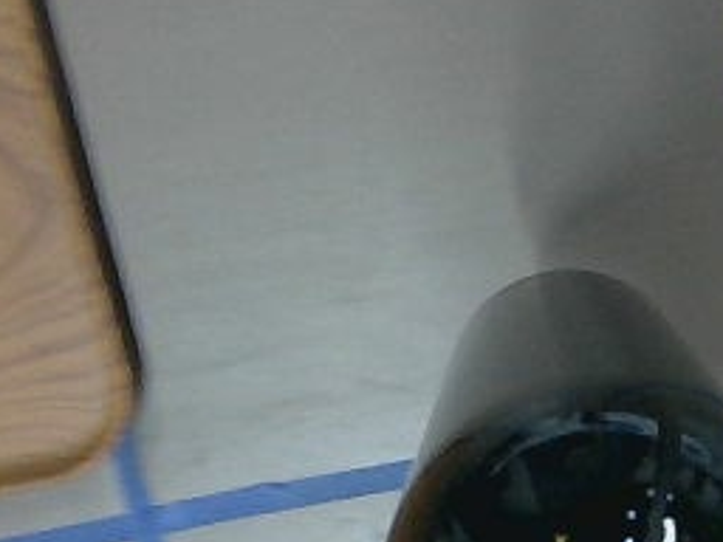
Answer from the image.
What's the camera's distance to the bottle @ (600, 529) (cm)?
18.7 centimeters
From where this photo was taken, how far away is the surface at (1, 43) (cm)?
46.2 centimeters
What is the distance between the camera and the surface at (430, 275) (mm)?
450 millimeters
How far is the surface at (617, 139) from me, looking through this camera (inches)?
17.1 inches
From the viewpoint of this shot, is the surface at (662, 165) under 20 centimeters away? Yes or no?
no
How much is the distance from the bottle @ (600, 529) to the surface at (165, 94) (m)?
0.305 meters
